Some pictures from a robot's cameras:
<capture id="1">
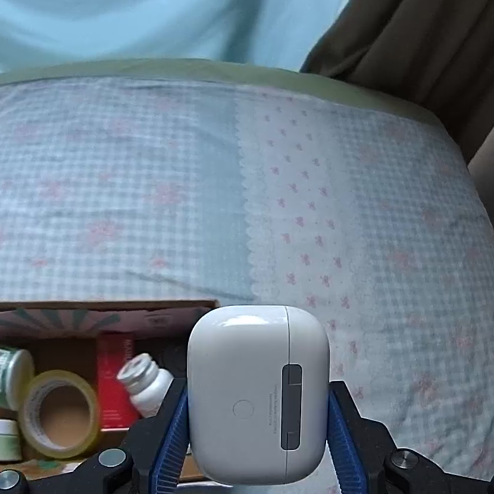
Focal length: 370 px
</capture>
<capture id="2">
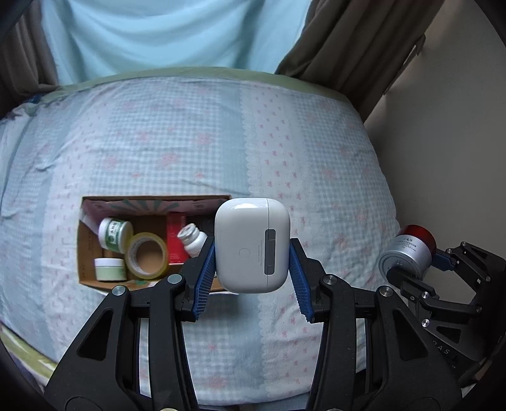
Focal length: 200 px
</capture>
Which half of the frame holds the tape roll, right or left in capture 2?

Left.

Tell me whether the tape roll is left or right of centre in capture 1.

Left.

